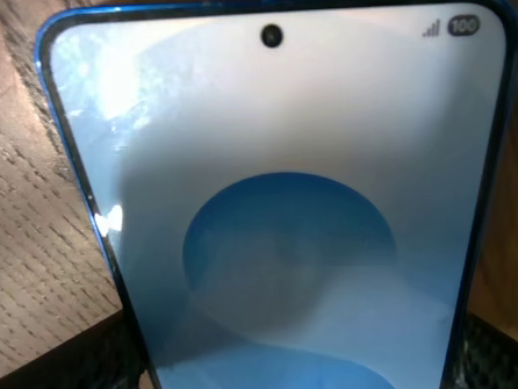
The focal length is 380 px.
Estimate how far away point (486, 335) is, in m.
0.079
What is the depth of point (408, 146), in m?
0.068
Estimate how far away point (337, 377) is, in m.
0.094
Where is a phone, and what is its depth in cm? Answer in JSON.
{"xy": [281, 123], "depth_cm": 6.6}
